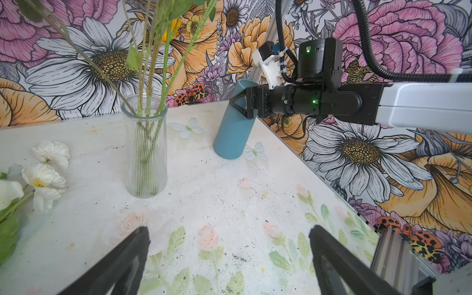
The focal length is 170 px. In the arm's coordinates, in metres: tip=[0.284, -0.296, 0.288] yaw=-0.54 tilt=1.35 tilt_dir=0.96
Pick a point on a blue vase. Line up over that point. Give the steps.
Blue vase: pixel (231, 138)
Spot straight below the gripper: below the picture
Gap right in the picture ≈ 0.068 m
Gap up in the picture ≈ 0.330 m
Picture right, in the arm's axes = (cos(yaw), sin(yaw)) = (cos(-0.54), sin(-0.54)) = (0.858, -0.514)
Picture up, in the arm's axes = (-sin(yaw), cos(yaw)) = (0.514, 0.858)
Move = gap right × picture right + gap up × picture up = 0.068 × (0.858, -0.514) + 0.330 × (0.514, 0.858) = (0.228, 0.248) m
Goal = tip + move = (0.284, -0.296) + (0.228, 0.248) = (0.512, -0.048) m
Distance to move = √(0.228² + 0.248²) = 0.337 m
Lined up to begin with (within 0.02 m)? 0.337 ≥ 0.02, so no
